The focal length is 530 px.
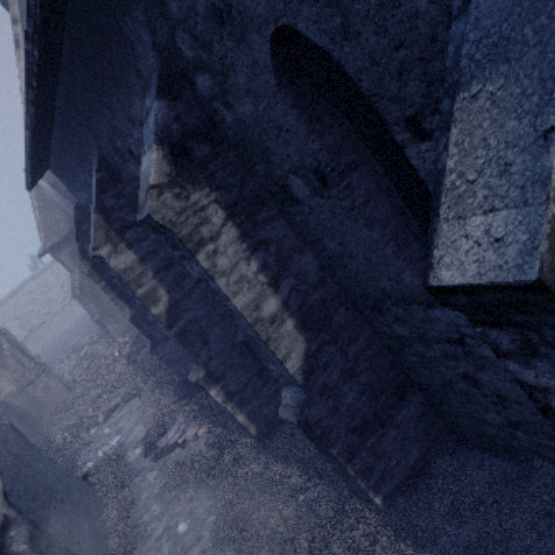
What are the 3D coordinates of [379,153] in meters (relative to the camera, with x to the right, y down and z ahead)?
(0.92, -1.07, 4.63)

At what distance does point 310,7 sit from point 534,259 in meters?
2.55

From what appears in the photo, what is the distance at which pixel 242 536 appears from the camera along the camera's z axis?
8.35 metres

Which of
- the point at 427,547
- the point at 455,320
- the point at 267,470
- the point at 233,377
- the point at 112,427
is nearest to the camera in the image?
the point at 455,320

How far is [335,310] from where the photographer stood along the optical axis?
20.7 feet

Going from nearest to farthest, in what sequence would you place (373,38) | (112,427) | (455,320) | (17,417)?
(373,38)
(455,320)
(112,427)
(17,417)

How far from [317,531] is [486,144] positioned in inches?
251

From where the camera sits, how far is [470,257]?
2.14 meters

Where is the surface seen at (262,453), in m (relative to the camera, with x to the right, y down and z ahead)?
(-0.24, 3.42, 10.05)

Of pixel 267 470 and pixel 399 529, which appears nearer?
pixel 399 529

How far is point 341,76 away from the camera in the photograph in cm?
434

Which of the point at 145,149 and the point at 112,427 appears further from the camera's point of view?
the point at 112,427

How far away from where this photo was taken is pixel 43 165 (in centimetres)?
1271

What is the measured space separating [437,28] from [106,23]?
4.21 meters

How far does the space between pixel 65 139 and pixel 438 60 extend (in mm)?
9033

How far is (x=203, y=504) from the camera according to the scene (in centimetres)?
1072

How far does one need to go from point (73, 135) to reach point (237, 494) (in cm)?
701

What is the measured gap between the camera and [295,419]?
20.1 ft

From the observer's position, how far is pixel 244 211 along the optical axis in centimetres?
596

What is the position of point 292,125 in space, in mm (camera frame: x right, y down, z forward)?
(163, -1295, 4700)

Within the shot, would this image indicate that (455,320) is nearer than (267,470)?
Yes

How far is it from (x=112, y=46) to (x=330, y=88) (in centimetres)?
297

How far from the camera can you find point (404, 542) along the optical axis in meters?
5.89
